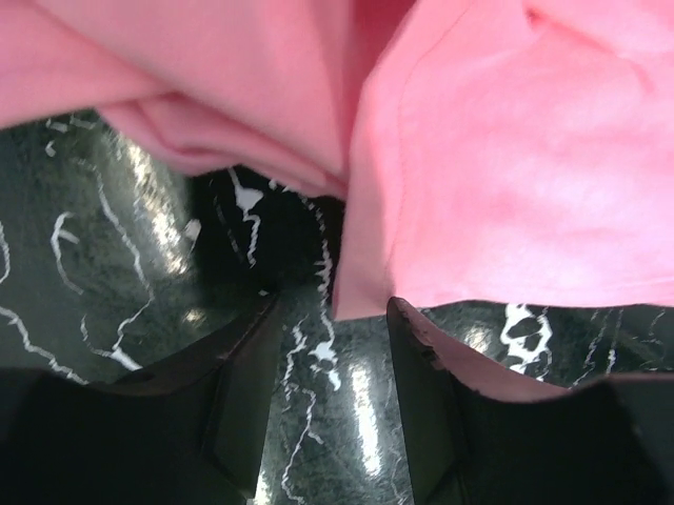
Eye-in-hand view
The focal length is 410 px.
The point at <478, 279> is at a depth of 6.2 inches.
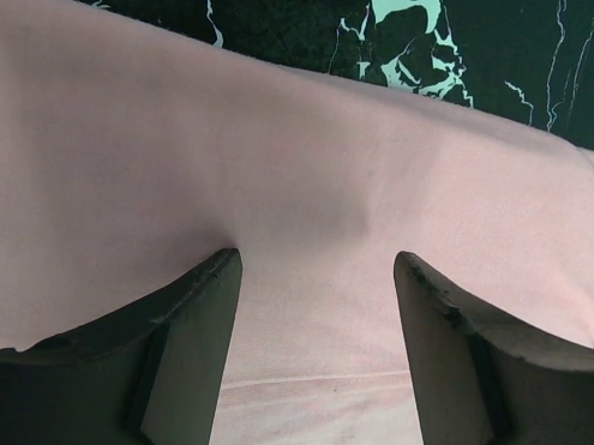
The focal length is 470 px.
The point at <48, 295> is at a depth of 5.2 inches.
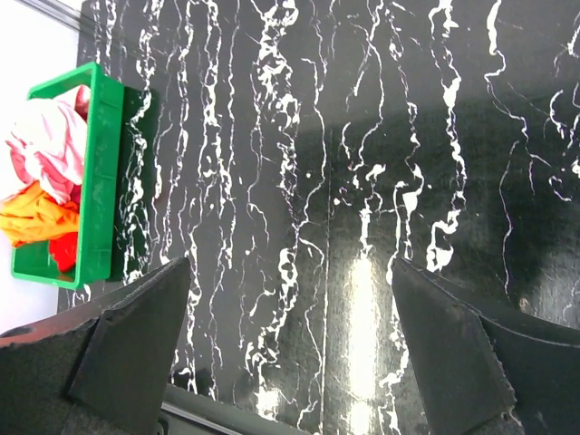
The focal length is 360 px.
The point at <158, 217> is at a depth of 21.7 inches.
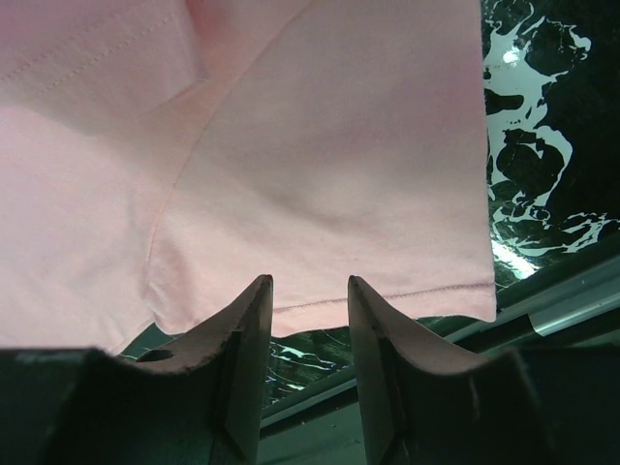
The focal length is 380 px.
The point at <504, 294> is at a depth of 8.6 inches.
